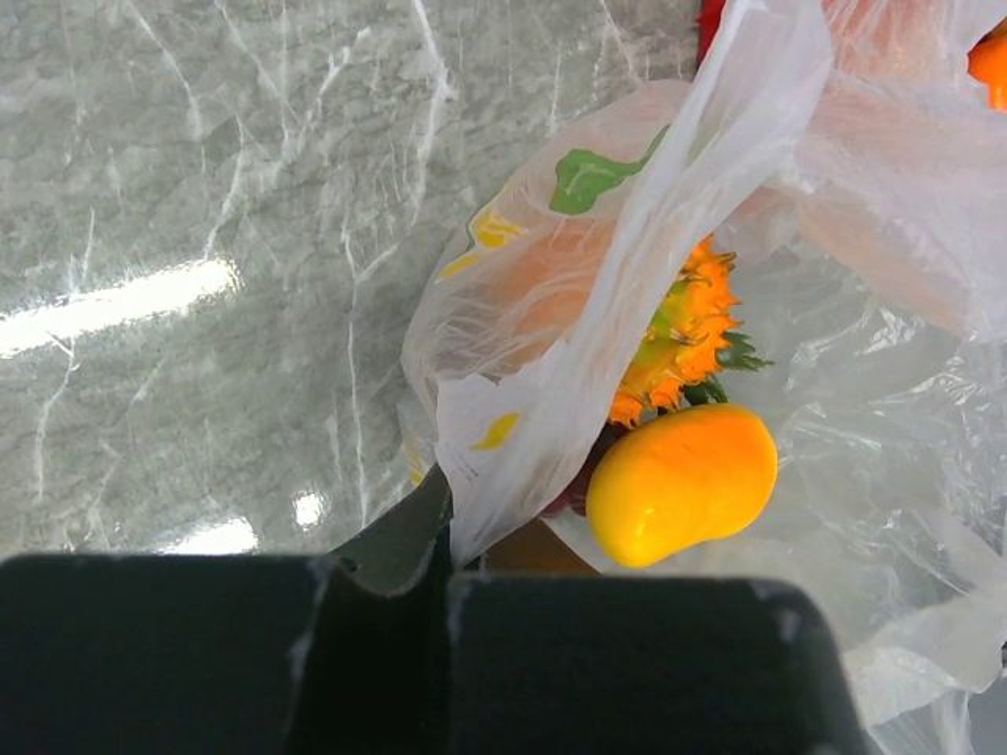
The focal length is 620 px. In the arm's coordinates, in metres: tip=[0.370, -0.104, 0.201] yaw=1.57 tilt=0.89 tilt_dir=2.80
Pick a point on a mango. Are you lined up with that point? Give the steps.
Mango: at (680, 482)
Going straight down, the gripper lands at: (356, 394)
Gap right in the picture ≈ 0.122 m
Gap up in the picture ≈ -0.032 m
Picture right, in the arm's axes = (cos(yaw), sin(yaw)) = (cos(1.57), sin(1.57)) = (0.001, 1.000)
Picture up, in the arm's axes = (-sin(yaw), cos(yaw)) = (-1.000, 0.001)
Move = gap right · picture right + gap up · picture up = 0.122 · (0.001, 1.000) + (-0.032) · (-1.000, 0.001) = (0.032, 0.122) m
New position = tip + move = (0.370, -0.104) + (0.032, 0.122) = (0.402, 0.018) m
Length of the move = √(0.032² + 0.122²) = 0.126 m
Lined up (within 0.02 m)? 0.126 ≥ 0.02, so no
